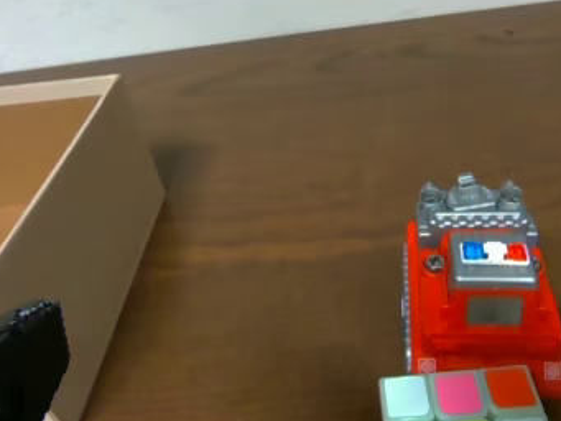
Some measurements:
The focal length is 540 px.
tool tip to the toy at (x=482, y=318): 14.6 centimetres
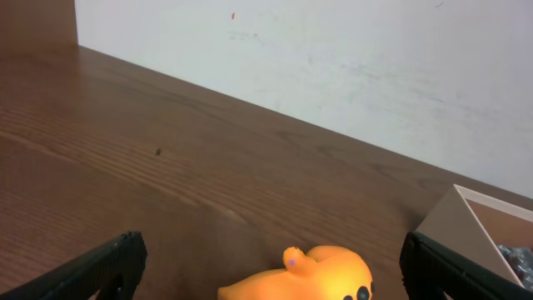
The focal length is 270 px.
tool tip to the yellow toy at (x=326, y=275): 14.2 centimetres
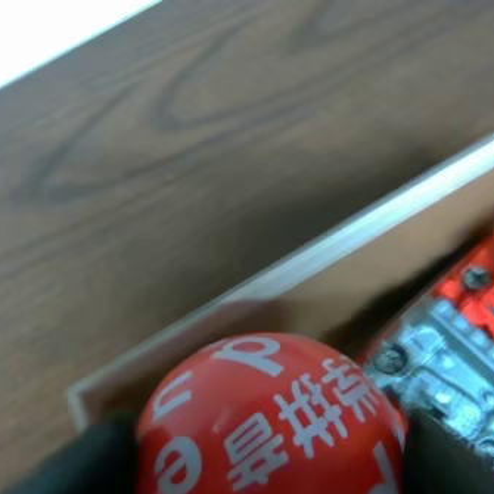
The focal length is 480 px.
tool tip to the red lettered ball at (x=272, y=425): 2.2 centimetres
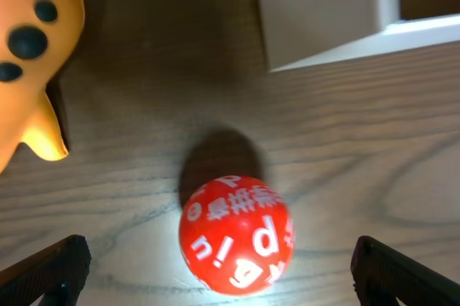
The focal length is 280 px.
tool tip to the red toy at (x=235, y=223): 3.2 centimetres
